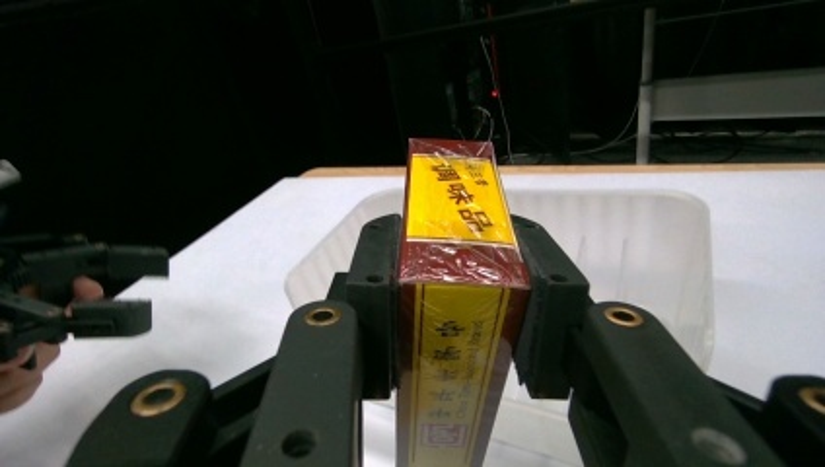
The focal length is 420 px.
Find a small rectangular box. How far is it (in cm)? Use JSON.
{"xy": [462, 269], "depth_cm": 7.9}
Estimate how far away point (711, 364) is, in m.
0.250
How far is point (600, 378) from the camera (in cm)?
6.3
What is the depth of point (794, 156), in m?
1.599
